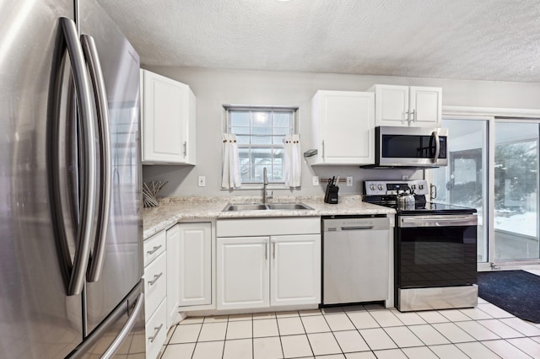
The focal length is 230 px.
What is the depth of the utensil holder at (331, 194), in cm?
245.5
